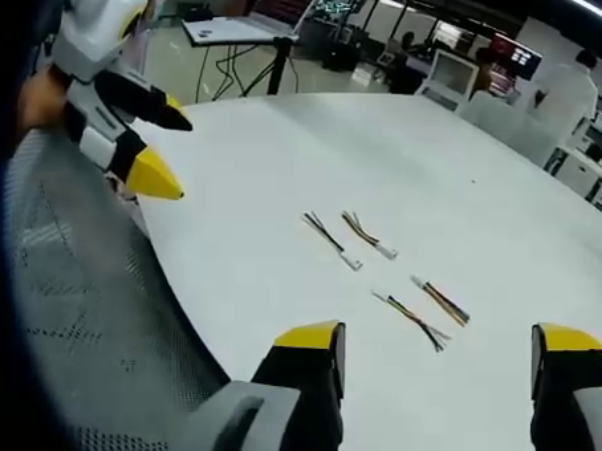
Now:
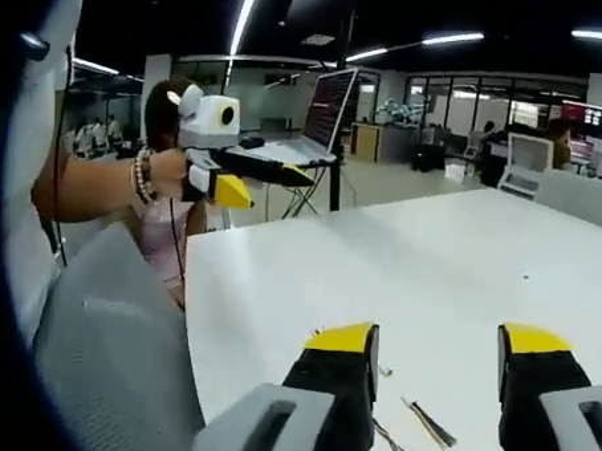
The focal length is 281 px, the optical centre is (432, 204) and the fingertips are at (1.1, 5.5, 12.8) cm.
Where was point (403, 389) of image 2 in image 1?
[410, 268]
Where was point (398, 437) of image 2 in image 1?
[421, 313]
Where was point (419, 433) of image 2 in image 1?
[439, 311]
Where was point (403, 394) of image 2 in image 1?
[412, 274]
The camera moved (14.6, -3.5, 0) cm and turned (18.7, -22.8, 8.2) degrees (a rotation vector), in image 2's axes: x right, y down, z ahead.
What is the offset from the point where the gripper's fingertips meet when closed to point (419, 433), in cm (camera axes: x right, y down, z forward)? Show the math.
In image 1: (439, 311)
Lens distortion: large, but it mostly cancels out here
Without the rotation = (439, 311) rotated by (-18.7, 22.8, -8.2) degrees = (606, 448)
Shift in x = 606 - 419 = 187 px
Pixels from centre = 606 - 432 = 174 px
Depth = (focal length * move right - pixels from centre * move ahead) / shift = (281 * 14.6 - 174 * 0) / 187 = (4102.6 - 0) / 187 = 4102.6 / 187 = 21.9 cm
Right of the camera: about -1.3 cm
Down from the camera: about 23.7 cm
From the fingertips = (right, down, depth) - fingertips = (-1.3, 23.7, 21.9) - (1.1, 5.5, 12.8) = (-2.4, 18.2, 9.1) cm
Between the fingers? no
